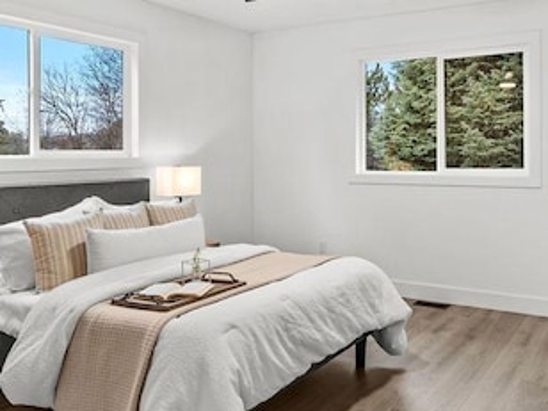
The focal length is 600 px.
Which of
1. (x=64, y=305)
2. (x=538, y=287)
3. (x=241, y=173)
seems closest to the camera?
(x=64, y=305)

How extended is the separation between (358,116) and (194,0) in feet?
5.87

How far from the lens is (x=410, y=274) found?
534 cm

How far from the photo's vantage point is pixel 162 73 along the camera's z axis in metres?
5.13

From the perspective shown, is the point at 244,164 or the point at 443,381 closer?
the point at 443,381

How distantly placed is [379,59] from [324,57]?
582mm

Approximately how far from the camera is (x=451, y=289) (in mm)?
5108

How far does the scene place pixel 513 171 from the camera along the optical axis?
15.7 ft

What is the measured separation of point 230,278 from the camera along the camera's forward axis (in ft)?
10.6

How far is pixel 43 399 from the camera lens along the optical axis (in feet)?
9.46

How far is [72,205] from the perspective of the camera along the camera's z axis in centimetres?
441

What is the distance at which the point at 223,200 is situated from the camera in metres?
5.85

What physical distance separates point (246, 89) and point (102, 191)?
208cm

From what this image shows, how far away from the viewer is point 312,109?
5820 mm

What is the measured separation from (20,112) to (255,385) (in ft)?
9.10

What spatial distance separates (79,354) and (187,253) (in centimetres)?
125

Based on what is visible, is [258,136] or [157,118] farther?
[258,136]

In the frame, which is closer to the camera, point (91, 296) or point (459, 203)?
point (91, 296)

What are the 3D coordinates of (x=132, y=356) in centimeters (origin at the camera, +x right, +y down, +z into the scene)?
(-57, 61, 260)

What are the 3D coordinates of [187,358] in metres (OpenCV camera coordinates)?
(-0.33, 0.59, 2.44)

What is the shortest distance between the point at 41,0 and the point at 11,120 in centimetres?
84

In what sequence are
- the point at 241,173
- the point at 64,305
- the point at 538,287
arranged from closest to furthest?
the point at 64,305, the point at 538,287, the point at 241,173

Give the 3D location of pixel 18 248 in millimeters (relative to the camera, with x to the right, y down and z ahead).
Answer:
(-1381, 224, 3506)
